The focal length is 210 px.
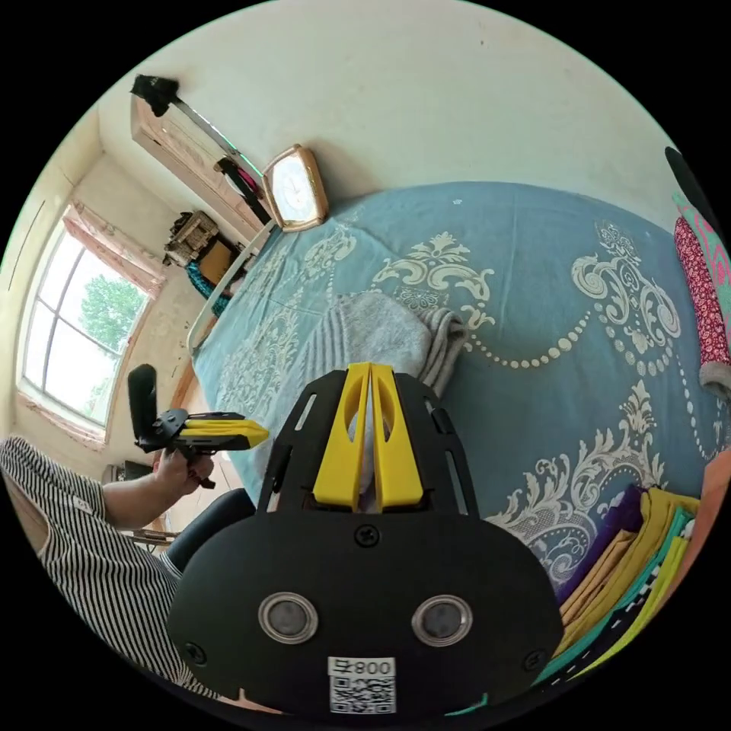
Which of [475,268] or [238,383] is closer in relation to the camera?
[475,268]

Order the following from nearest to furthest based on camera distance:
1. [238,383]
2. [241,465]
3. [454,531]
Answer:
1. [454,531]
2. [241,465]
3. [238,383]

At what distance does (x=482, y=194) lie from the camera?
43.2 centimetres

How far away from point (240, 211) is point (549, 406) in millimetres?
2544

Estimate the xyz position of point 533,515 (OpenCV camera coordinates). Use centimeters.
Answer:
(21.2, 18.4, 18.5)

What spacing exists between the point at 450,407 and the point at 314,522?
0.957ft

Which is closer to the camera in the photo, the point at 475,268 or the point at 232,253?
the point at 475,268

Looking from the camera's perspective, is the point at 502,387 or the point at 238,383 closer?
the point at 502,387

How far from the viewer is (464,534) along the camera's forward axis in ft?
0.14

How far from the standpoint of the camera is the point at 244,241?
74.70 inches

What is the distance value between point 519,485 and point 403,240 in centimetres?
59.3

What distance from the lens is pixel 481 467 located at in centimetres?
24.8

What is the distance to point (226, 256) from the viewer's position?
207.6 cm

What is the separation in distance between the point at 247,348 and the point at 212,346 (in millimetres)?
420

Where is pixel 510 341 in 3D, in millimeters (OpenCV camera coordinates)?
(227, -48, 293)

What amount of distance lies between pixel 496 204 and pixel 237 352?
0.98m

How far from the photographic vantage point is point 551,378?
0.788 ft

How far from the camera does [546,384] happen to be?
0.794 ft

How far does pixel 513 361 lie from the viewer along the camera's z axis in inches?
11.04

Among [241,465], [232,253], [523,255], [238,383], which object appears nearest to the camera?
[523,255]

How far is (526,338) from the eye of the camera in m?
0.28

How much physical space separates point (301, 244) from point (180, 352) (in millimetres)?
3201

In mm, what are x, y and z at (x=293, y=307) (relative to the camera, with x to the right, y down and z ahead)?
(-241, -208, 646)
